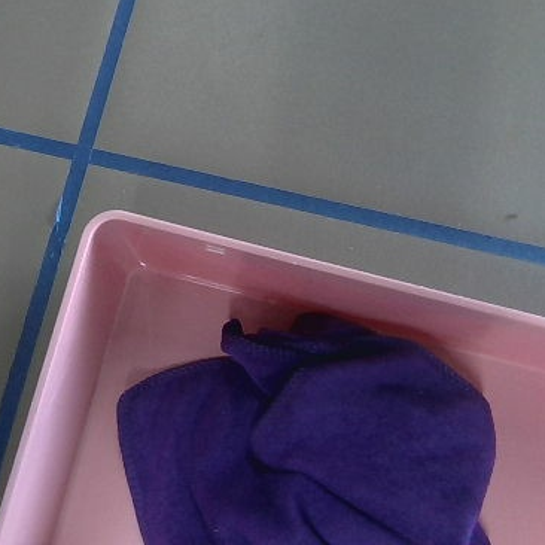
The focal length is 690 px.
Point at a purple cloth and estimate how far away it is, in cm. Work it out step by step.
Position in the image: (326, 434)
Opposite edges: (119, 429), (493, 429)
Size in pixels = 493 − 119 = 374 px
True size ≈ 19.2 cm
Distance from the camera = focal length × true size / size in pixels = 690 × 19.2 / 374 = 35.4 cm
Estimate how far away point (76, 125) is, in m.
0.427
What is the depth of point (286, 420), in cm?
35.4
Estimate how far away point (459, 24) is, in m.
0.442
